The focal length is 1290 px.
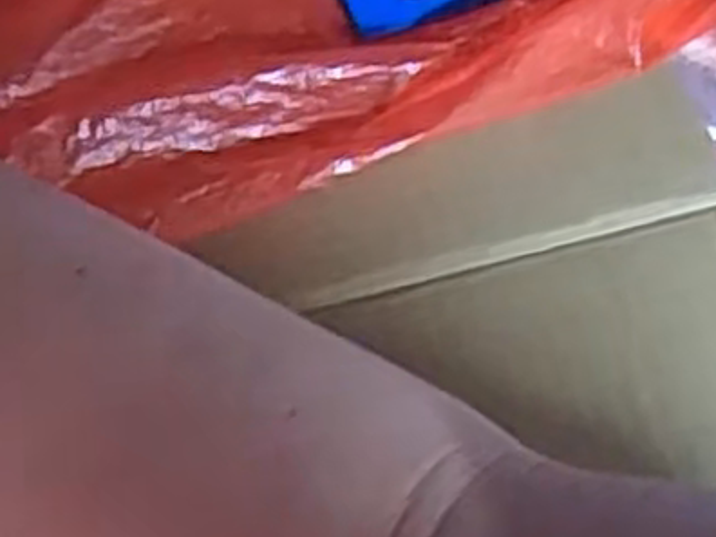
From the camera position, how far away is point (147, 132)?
11.54 inches

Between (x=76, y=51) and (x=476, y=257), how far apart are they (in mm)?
106

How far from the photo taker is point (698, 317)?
28.6 cm

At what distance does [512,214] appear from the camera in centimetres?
29.8

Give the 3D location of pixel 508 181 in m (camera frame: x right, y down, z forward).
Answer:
(0.035, -0.020, 0.300)

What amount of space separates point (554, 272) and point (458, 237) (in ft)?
0.076

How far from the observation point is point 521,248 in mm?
298

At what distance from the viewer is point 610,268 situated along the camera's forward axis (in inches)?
11.58

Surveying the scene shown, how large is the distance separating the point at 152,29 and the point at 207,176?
49 millimetres

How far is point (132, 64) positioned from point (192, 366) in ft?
0.446

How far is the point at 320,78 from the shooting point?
30.3 centimetres

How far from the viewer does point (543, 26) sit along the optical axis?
1.018 ft

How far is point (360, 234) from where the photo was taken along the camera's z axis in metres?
0.289

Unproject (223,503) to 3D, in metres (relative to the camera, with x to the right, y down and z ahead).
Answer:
(-0.018, 0.031, 0.179)

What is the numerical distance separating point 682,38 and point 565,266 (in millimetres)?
78

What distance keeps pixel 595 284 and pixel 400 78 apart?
0.068 meters

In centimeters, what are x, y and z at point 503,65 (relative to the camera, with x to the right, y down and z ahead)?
(3.5, -4.8, 30.3)

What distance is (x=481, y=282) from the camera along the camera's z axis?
29.2cm
